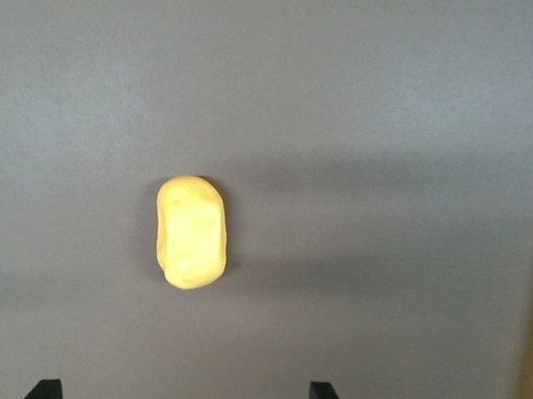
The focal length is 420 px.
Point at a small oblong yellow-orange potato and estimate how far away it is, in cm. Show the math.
Pixel: (191, 234)
Endpoints: (191, 176), (191, 288)
Apparent size = 288 - 176 = 112 px
True size ≈ 8.5 cm
Depth = focal length · true size / apparent size = 420 · 8.5 / 112 = 31.9 cm
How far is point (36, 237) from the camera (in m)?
0.360
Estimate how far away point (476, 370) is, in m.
0.387
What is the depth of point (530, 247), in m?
0.360
